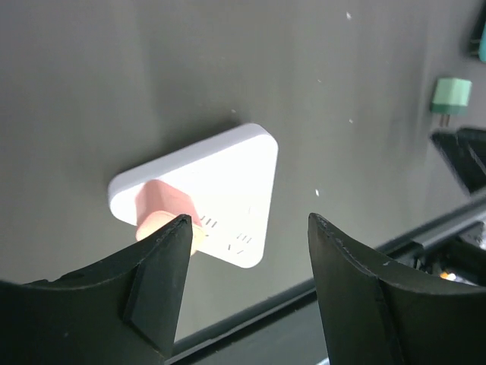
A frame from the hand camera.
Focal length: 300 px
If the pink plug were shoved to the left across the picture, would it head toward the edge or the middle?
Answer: the edge
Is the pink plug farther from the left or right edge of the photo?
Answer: right
